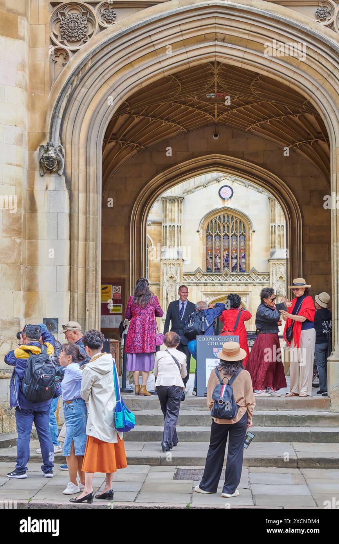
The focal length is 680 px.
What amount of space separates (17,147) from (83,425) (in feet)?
15.8

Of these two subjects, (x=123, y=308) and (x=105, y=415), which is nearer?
(x=105, y=415)

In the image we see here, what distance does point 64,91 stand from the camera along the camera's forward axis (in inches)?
389

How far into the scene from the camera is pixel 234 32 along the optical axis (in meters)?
10.3

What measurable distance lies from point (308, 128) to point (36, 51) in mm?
6701

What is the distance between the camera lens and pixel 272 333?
378 inches

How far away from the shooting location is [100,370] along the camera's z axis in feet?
19.3

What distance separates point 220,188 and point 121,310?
2624cm

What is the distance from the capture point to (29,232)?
9.75m

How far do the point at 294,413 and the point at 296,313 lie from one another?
1391 millimetres

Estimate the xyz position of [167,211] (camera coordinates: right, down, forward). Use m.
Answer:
(-0.11, -3.61, 40.50)

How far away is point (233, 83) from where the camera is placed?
13.1 m

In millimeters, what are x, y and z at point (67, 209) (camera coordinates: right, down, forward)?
(-1468, -897, 9805)

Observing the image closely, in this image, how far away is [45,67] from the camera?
9953mm

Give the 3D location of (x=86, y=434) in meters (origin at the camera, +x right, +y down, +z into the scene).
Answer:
(-0.75, 1.46, 6.11)

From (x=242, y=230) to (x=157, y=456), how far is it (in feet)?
110

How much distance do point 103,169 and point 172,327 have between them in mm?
6019

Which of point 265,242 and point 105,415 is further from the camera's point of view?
point 265,242

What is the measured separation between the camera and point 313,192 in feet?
51.9

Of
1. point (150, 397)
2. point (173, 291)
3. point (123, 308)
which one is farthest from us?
point (173, 291)

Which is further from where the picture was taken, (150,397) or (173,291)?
(173,291)

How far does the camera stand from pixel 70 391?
20.4 ft

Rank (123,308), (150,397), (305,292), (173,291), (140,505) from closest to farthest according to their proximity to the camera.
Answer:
(140,505) < (150,397) < (305,292) < (123,308) < (173,291)
